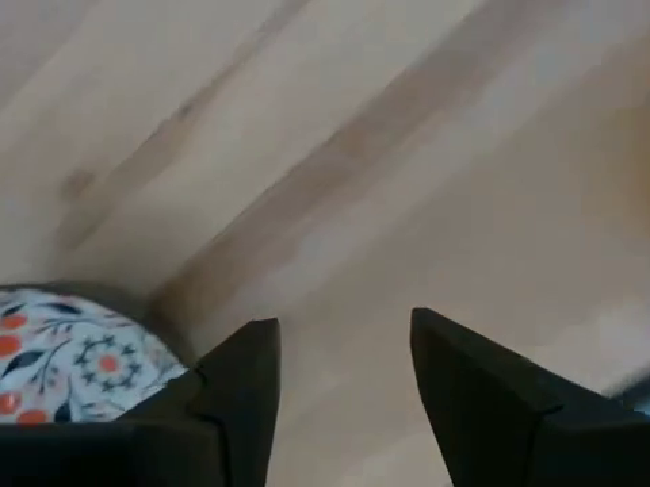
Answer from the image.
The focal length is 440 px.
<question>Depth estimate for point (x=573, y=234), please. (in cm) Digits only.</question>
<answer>19.2</answer>
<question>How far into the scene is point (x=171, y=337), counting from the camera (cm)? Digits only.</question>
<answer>20.6</answer>
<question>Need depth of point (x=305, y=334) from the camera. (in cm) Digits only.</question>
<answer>20.6</answer>
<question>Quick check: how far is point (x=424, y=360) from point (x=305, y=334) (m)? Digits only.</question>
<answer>0.115</answer>
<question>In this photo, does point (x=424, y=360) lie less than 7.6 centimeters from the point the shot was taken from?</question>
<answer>No</answer>
